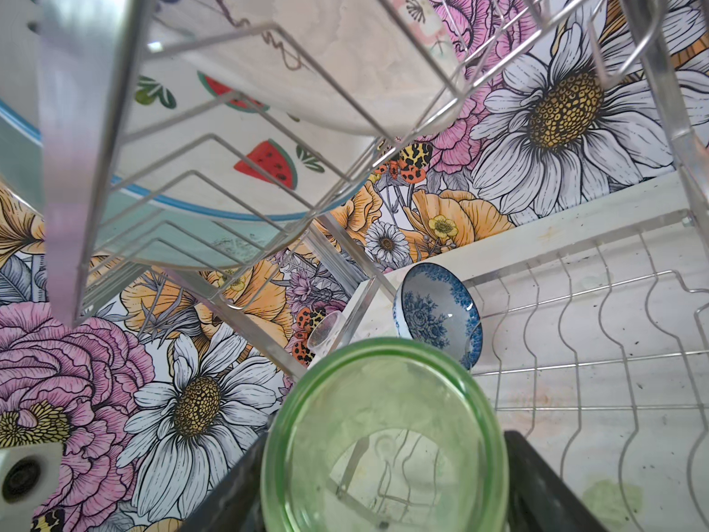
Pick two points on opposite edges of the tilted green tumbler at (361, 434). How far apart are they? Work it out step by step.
True span ≈ 6.0 cm
Edge pixels: (269, 434), (501, 434)
Apparent span = 501 − 269 = 232 px
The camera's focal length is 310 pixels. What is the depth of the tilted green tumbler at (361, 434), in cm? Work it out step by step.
Depth = focal length × true span ÷ apparent span = 310 × 6.0 ÷ 232 = 8.0 cm
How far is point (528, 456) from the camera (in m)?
0.078
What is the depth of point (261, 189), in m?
0.166
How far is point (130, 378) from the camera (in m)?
0.556
